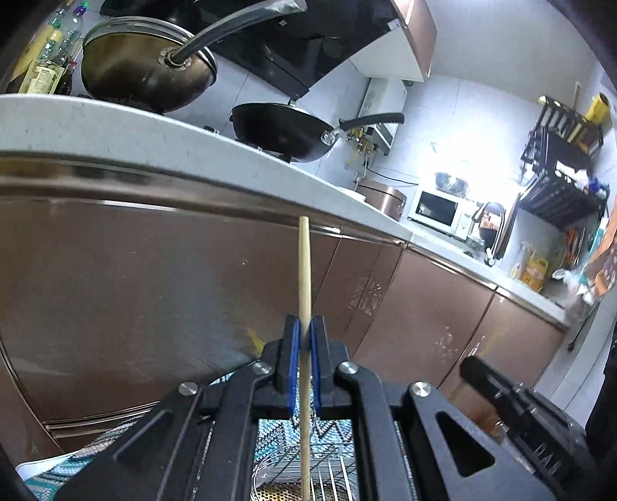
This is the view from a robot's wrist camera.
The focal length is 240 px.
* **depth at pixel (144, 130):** 0.140 metres.
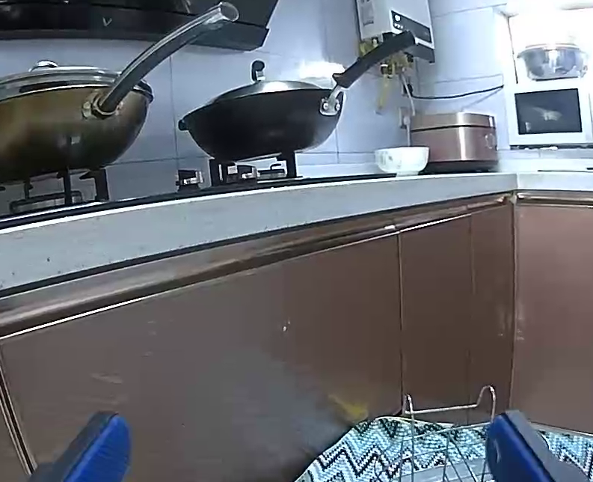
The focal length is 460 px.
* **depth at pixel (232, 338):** 0.468 metres.
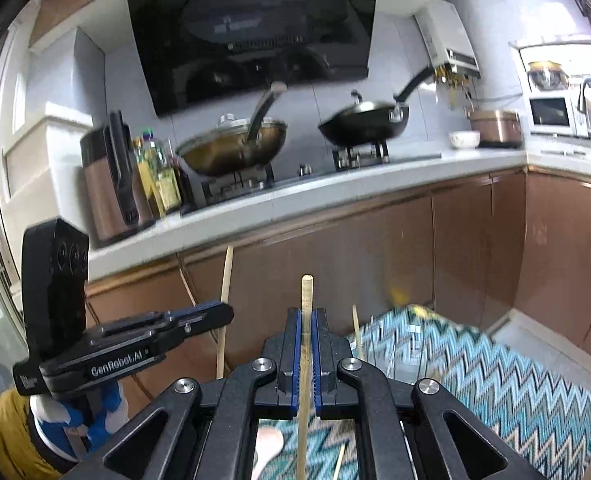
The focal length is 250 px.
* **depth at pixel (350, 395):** 0.067 metres.
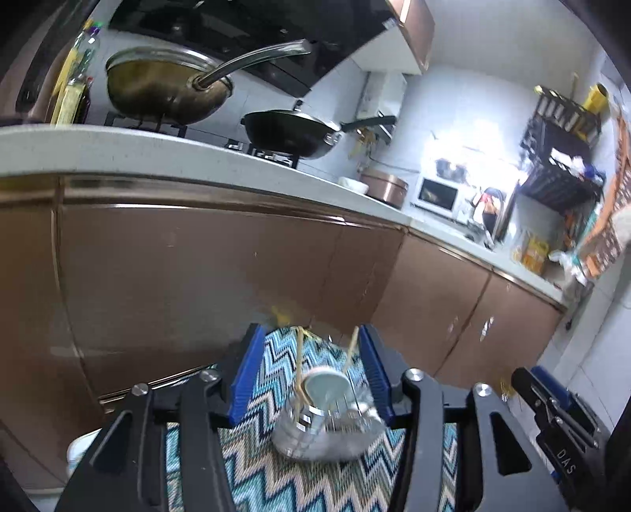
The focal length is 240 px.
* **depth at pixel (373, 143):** 1.551 metres.
